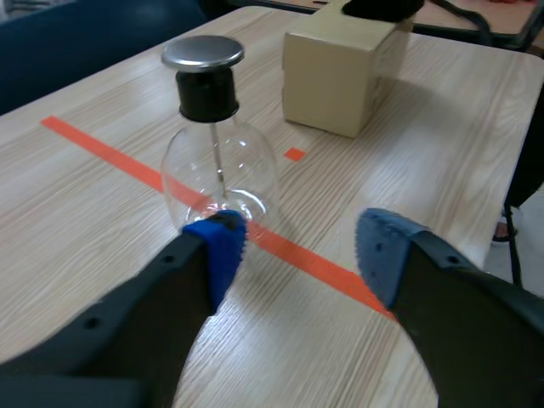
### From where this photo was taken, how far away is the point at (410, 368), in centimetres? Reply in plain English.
That's 21.6 cm.

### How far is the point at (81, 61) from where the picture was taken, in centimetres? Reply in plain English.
The camera is 55.2 cm from the point at (81, 61).

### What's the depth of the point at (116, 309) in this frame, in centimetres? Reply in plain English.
Approximately 7.6 cm.

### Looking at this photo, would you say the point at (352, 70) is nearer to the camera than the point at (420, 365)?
Nope

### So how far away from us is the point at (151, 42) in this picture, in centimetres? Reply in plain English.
It's roughly 62.2 cm from the lens.

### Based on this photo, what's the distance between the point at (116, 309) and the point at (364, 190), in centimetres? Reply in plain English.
Looks like 28.6 cm.

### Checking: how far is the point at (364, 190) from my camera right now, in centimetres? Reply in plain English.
33.0 cm, roughly.

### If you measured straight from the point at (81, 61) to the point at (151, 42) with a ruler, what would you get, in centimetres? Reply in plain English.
Around 13.4 cm, point to point.

